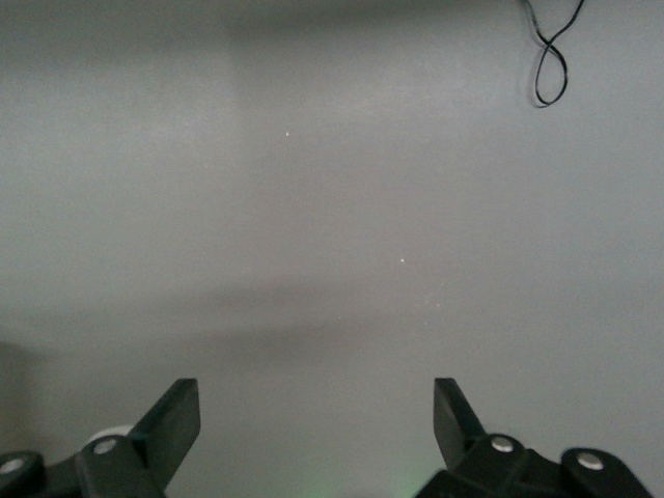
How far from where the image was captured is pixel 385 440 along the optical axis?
2.092 feet

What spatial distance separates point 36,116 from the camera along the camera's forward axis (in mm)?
540

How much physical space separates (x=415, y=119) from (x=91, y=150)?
1.451 feet

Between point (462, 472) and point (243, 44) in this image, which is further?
point (243, 44)

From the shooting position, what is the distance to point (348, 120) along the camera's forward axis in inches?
20.79

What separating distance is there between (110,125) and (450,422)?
1.906 feet

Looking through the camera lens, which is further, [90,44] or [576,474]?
[90,44]

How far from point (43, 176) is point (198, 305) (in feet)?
0.922

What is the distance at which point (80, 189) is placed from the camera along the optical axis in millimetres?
561

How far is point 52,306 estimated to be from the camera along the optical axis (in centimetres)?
60.4

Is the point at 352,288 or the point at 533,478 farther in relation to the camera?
the point at 352,288

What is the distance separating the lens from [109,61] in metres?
0.521

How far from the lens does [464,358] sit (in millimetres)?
600

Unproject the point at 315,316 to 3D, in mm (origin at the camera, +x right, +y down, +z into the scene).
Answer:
(-28, 98, 593)

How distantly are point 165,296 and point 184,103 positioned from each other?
0.276m

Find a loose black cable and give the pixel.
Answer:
(555, 58)

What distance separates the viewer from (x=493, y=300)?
578 mm

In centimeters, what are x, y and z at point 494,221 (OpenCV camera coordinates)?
(22.0, -4.0, 55.2)
